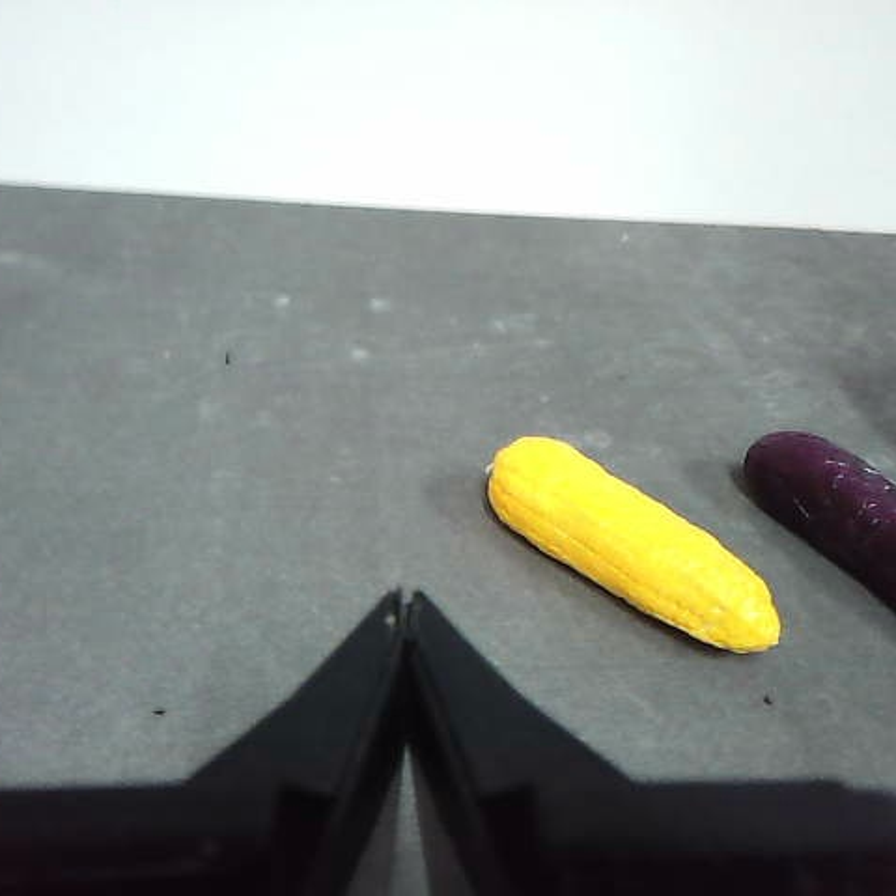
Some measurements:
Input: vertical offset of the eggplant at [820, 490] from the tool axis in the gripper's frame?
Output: 3.2 inches down
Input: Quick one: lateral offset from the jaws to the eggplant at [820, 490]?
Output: 7.4 inches right
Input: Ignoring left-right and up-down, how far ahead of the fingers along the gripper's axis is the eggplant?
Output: 9.4 inches
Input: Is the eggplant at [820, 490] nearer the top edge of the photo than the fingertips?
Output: yes
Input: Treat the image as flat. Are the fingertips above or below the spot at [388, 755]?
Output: above
